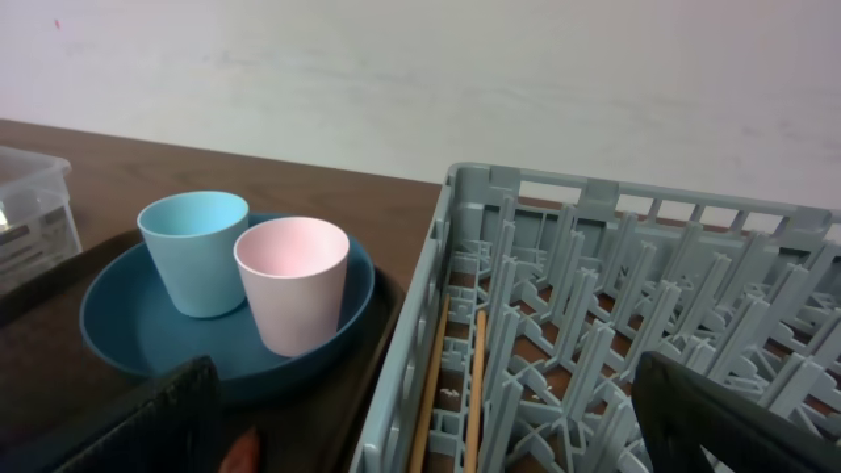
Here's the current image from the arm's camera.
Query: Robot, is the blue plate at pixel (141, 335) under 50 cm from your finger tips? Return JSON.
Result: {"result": true}
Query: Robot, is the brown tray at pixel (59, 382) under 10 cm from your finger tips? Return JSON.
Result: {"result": false}
